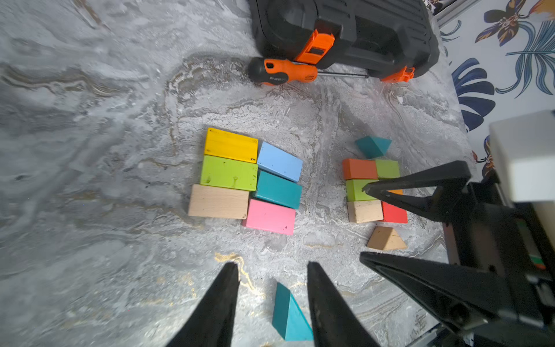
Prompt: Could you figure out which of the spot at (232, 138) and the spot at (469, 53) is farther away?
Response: spot at (469, 53)

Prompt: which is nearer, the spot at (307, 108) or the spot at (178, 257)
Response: spot at (178, 257)

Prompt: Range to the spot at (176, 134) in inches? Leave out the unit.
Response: 6.8

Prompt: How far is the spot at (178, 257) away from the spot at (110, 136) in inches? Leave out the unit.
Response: 4.0

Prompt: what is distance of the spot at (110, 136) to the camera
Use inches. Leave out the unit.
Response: 5.8

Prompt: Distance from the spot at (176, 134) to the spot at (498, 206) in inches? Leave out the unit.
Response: 10.0

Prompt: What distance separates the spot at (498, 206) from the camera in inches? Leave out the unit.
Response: 5.4

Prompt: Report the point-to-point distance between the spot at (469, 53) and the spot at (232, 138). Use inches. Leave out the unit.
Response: 30.1

